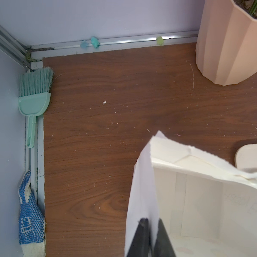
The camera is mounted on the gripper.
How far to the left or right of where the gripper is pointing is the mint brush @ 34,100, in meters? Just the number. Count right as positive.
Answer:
-0.309
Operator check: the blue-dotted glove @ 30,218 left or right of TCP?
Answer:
left
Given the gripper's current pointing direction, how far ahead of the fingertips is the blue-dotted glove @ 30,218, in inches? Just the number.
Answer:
6.4
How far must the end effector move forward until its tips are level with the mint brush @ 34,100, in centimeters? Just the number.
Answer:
32.7
